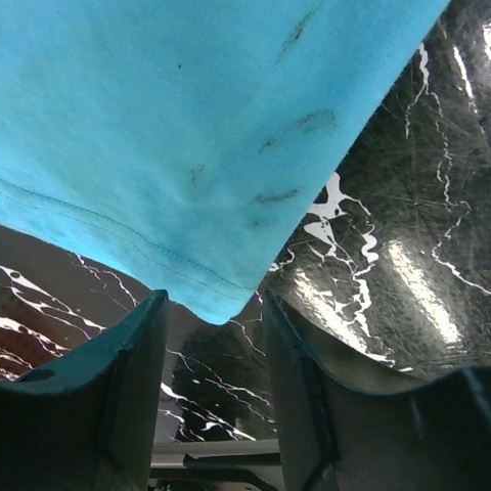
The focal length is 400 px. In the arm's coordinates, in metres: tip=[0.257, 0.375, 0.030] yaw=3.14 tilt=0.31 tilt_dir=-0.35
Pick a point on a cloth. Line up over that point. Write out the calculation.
Cloth: at (159, 138)
Spot straight below the gripper: (222, 280)
Offset right in the image: about -0.021 m
Offset up in the image: about 0.056 m
Image right, in the arm's axes = (cos(yaw), sin(yaw)) = (cos(3.14), sin(3.14)) = (-1.000, 0.002)
Image up, in the arm's axes = (-sin(yaw), cos(yaw)) = (-0.002, -1.000)
Move = offset right * image right + offset up * image up = -0.021 * (-1.000, 0.002) + 0.056 * (-0.002, -1.000) = (0.021, -0.056) m
Target = tip + move = (0.257, 0.375) + (0.021, -0.056) = (0.278, 0.319) m
Length of the move = sqrt(0.021^2 + (-0.056)^2) = 0.060 m
Lined up before moving (within 0.02 m)? 0.060 >= 0.02, so no
